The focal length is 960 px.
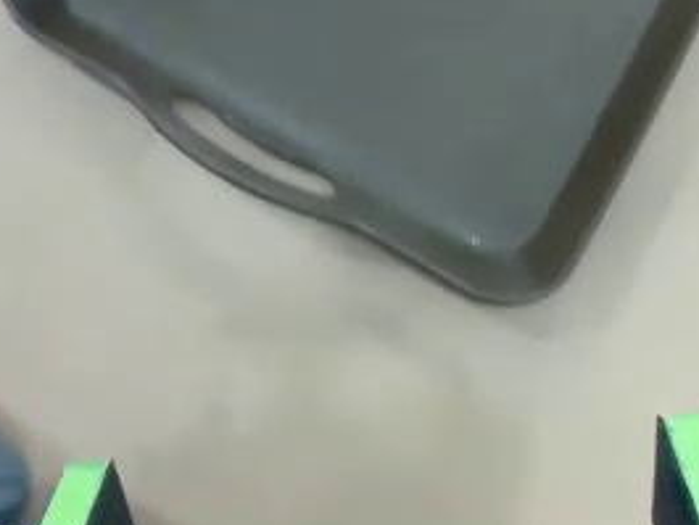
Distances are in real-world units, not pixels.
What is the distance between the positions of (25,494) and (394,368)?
171 mm

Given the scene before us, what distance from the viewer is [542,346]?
411mm

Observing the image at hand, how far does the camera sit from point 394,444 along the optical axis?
1.335ft

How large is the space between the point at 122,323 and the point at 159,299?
20mm

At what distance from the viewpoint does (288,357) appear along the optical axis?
1.352 feet

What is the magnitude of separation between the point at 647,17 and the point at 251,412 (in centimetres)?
25.5

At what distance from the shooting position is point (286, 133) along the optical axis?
0.419 meters

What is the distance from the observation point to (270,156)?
419mm

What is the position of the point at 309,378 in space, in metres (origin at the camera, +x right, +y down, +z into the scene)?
(-0.017, 0.050, 0.411)

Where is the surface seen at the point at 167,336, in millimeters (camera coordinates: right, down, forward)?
(-79, 33, 414)

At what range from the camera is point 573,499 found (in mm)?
403

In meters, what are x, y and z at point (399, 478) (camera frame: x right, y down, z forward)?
(0.022, 0.093, 0.405)

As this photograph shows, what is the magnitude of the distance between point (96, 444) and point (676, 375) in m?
0.258

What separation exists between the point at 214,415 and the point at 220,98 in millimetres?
140

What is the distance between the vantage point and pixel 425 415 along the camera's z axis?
40.8 cm

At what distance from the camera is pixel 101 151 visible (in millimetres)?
424

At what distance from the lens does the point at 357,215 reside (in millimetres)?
396

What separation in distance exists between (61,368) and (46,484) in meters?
0.053
